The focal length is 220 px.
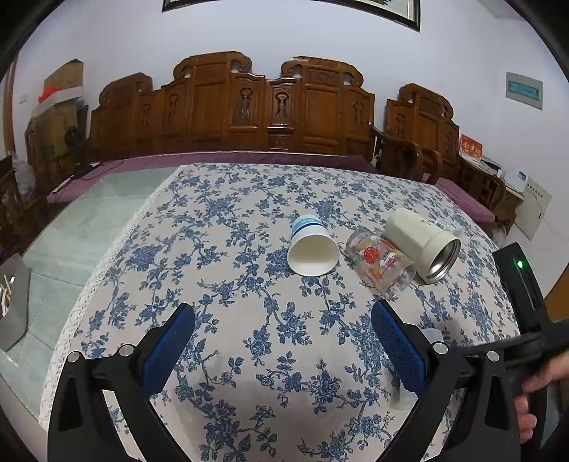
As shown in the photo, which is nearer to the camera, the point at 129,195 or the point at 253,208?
the point at 253,208

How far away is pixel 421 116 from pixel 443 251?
1424mm

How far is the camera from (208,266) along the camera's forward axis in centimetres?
31.3

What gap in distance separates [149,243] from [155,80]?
145.8cm

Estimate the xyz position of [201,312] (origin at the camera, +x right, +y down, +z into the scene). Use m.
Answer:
(-0.104, 0.088, 0.249)

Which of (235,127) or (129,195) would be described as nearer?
(129,195)

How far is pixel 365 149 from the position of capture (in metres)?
1.268

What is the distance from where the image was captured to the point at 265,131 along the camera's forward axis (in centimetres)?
121.2

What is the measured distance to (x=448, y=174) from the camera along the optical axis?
1297 millimetres

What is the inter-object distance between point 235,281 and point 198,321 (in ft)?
0.259

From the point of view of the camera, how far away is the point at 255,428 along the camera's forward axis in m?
0.147

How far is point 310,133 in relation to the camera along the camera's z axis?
4.023 feet

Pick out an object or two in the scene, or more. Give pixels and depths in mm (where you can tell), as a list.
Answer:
- cream steel-lined mug (423, 243): 291 mm
- blue band (306, 223)

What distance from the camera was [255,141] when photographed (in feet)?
4.053

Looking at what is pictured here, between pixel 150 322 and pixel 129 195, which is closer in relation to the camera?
pixel 150 322

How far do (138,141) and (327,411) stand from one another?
1691mm

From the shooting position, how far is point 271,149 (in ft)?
4.134

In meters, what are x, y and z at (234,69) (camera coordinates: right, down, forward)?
(-0.313, -1.082, 1.037)
